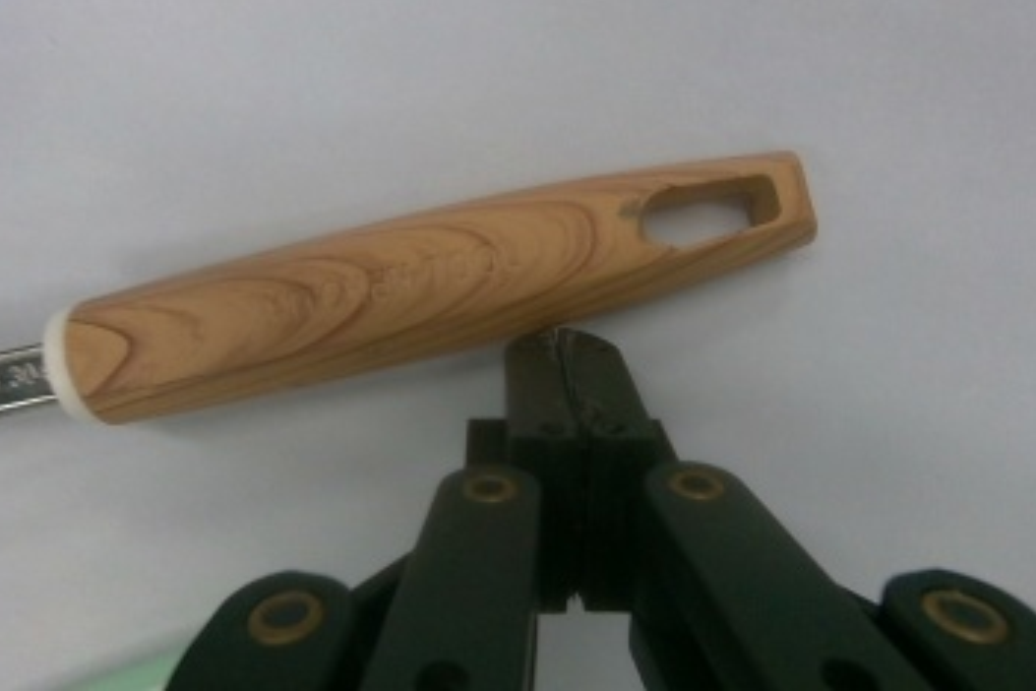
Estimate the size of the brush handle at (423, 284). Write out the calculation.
Physical span: about 13.4 cm
Endpoints: (54, 374), (808, 191)
Span in the image = sqrt((808 - 54)^2 + (374 - 191)^2) = 776 px
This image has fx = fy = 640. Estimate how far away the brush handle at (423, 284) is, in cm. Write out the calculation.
Distance = focal length * physical span / span in the image = 640 * 13.4 / 776 = 11.1 cm
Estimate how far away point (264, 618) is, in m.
0.06
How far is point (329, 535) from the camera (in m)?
0.13
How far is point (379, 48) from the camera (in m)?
0.12
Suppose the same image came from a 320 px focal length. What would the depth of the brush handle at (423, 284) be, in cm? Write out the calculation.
Distance = focal length * physical span / span in the image = 320 * 13.4 / 776 = 5.5 cm
